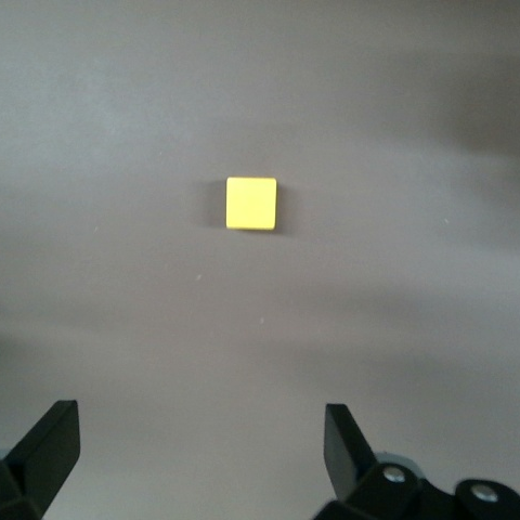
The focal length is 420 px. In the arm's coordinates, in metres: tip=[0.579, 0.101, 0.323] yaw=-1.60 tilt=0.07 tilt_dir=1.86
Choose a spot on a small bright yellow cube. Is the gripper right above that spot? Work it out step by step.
Small bright yellow cube: at (250, 195)
Spot straight below the gripper: (239, 275)
Gap right in the picture ≈ 0.014 m
Gap up in the picture ≈ 0.089 m
Picture right, in the arm's axes = (cos(yaw), sin(yaw)) = (cos(-1.60), sin(-1.60)) = (-0.029, -1.000)
Picture up, in the arm's axes = (-sin(yaw), cos(yaw)) = (1.000, -0.029)
Move = gap right × picture right + gap up × picture up = 0.014 × (-0.029, -1.000) + 0.089 × (1.000, -0.029) = (0.089, -0.017) m
Goal = tip + move = (0.579, 0.101) + (0.089, -0.017) = (0.668, 0.084) m
Length of the move = √(0.089² + (-0.017)²) = 0.091 m
Lined up (within 0.02 m)? 0.091 ≥ 0.02, so no
